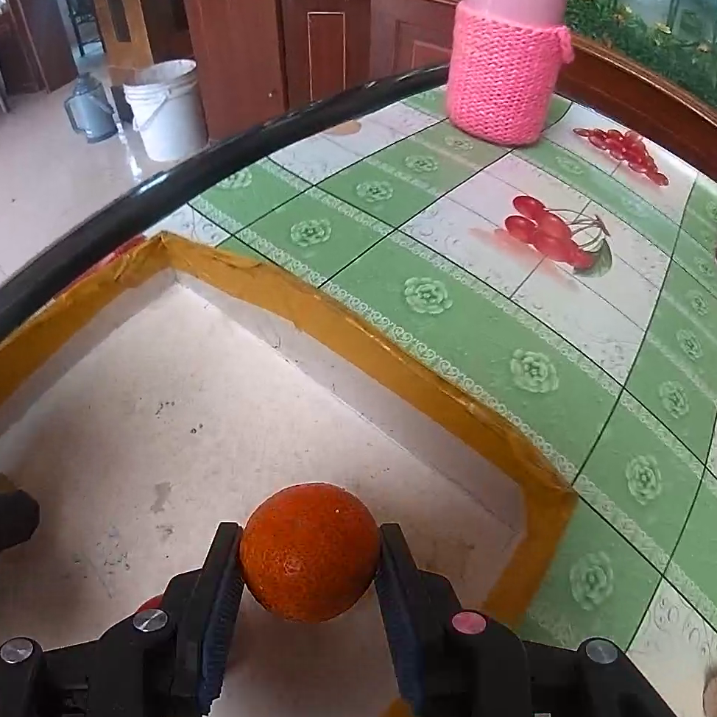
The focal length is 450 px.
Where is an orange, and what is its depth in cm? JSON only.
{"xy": [309, 562], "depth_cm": 9.8}
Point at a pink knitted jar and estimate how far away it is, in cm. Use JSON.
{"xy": [506, 76], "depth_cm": 20.8}
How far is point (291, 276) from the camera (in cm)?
13.9
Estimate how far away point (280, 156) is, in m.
0.244
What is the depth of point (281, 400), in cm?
16.8
